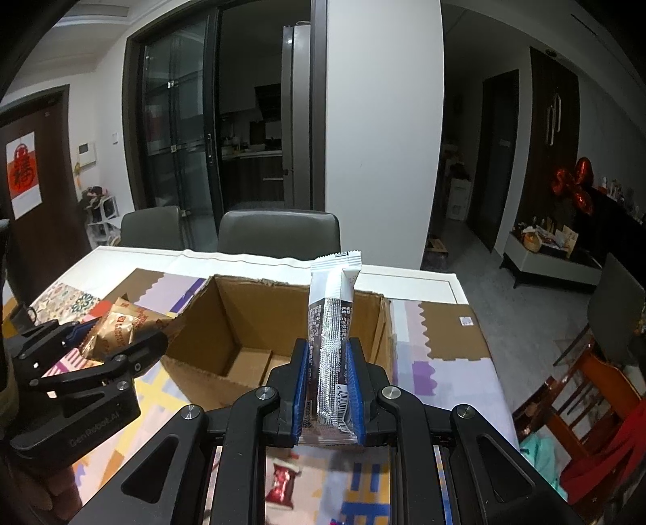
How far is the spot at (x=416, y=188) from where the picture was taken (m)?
around 1.184 m
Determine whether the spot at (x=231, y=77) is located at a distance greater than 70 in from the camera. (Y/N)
Y
